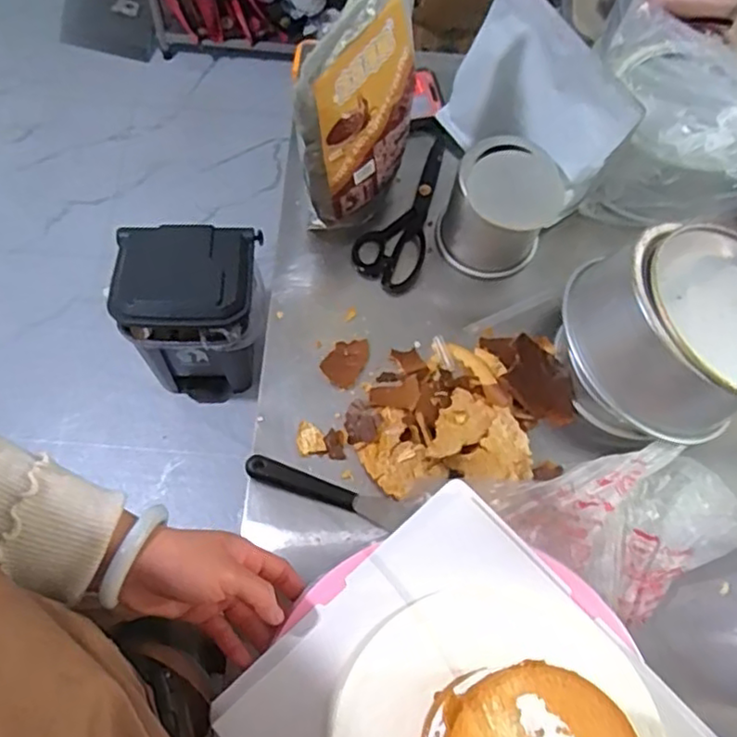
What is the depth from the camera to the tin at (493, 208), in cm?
68.7
